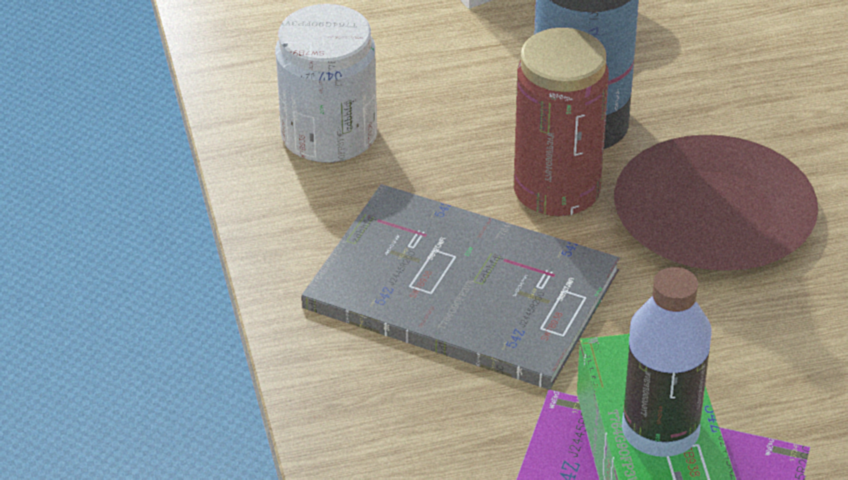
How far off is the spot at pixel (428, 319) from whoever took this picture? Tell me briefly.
Roughly 179 cm from the viewpoint.

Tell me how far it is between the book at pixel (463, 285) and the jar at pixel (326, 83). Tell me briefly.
Close to 22 cm.

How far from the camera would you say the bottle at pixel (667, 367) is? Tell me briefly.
Roughly 151 cm from the viewpoint.

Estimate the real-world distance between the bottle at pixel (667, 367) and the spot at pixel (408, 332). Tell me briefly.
Looks like 32 cm.

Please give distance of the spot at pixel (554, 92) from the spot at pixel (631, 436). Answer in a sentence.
I get 35 cm.

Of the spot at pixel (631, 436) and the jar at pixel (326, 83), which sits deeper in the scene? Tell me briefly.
the jar at pixel (326, 83)

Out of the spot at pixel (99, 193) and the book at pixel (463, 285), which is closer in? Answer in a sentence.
The book at pixel (463, 285) is closest.

